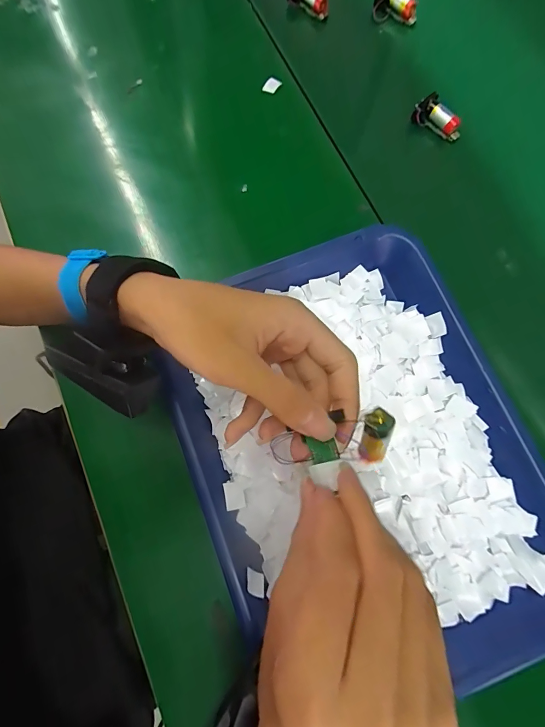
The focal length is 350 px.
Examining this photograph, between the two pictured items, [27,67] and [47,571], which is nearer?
[47,571]

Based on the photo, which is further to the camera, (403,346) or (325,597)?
(403,346)

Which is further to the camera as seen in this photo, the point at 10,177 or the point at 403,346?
the point at 10,177

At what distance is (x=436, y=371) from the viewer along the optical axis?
1.011 ft

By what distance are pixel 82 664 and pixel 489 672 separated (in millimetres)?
303

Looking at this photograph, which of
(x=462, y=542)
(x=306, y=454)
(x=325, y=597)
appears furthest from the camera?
(x=462, y=542)

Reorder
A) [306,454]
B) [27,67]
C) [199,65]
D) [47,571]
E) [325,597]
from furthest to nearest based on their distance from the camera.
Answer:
[199,65]
[27,67]
[47,571]
[306,454]
[325,597]

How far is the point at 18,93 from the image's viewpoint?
0.423 m

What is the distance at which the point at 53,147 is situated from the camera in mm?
505

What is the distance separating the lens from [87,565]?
319 millimetres

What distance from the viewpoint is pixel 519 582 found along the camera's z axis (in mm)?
284

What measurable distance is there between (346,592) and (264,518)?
144 mm

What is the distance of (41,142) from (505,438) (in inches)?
26.68

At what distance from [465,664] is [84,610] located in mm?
300

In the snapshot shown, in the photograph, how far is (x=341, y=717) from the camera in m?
0.125

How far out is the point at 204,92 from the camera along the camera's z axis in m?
0.554

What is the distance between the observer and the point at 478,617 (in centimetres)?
27.6

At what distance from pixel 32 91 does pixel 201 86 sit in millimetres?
248

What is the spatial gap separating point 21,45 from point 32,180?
0.665 feet

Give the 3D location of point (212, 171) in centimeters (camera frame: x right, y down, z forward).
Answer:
(-11.3, -36.0, 64.5)

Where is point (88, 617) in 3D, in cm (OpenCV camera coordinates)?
(-15.7, 21.6, 30.5)

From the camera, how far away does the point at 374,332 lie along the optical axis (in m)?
0.314

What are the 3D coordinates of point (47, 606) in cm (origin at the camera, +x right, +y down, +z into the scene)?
(-19.0, 20.4, 30.0)
